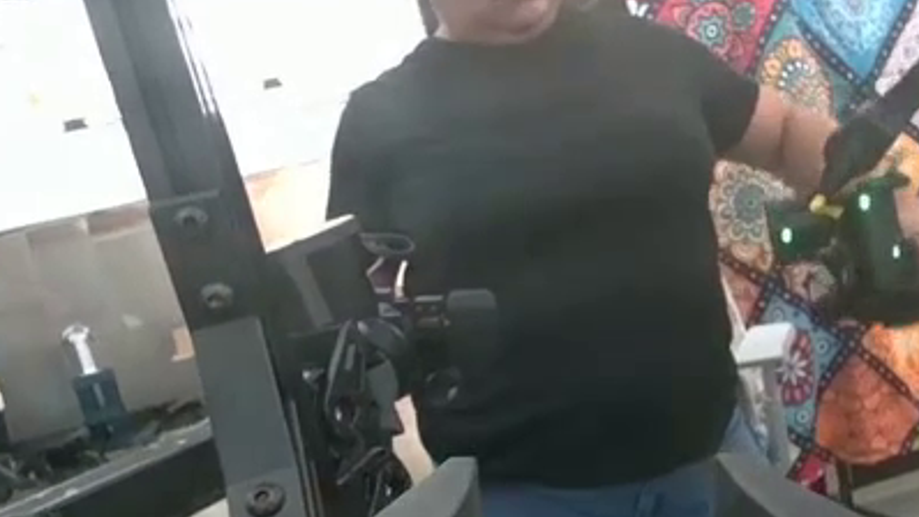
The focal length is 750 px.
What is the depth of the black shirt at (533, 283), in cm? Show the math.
Actual size ≈ 47.3 cm
Edges: (519, 478), (553, 25)
Size in pixels = sqrt((553 - 519)^2 + (478 - 25)^2) = 454 px
Depth = focal length * actual size / size in pixels = 750 * 47.3 / 454 = 78.1 cm
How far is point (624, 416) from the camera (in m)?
0.81
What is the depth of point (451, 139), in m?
0.73
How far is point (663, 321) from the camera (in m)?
0.79
